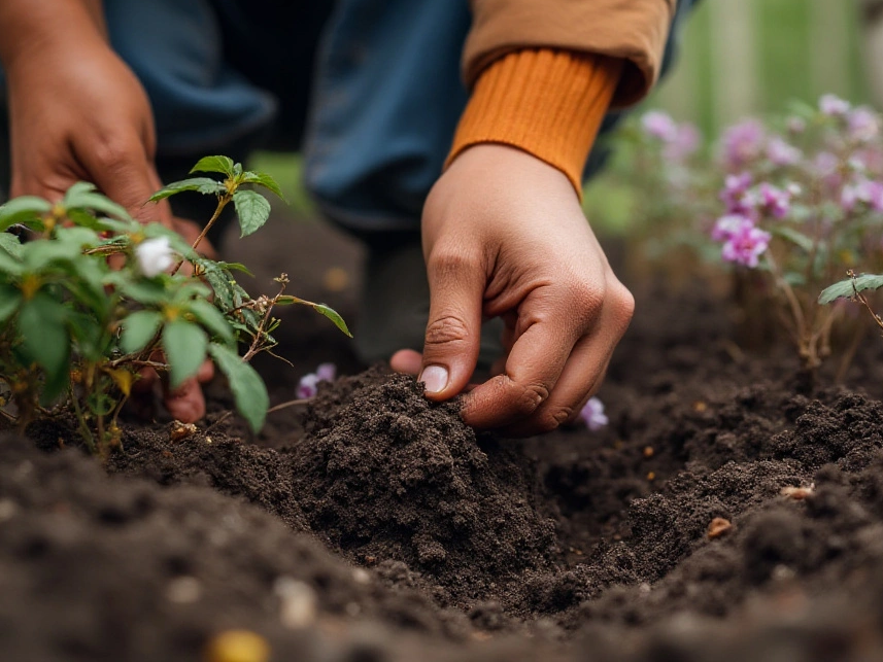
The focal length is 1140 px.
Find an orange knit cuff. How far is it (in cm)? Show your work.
Pixel: (541, 106)
Opposite edges: (456, 126), (615, 90)
Span in pixels = √((615 - 456)² + (126 - 90)²) = 163 px
True span ≈ 7.0 cm
Distance from the camera = focal length · true span / span in pixels = 1140 · 7.0 / 163 = 49.0 cm
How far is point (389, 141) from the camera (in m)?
0.612
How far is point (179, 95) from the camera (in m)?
0.600
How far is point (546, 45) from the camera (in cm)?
49.1
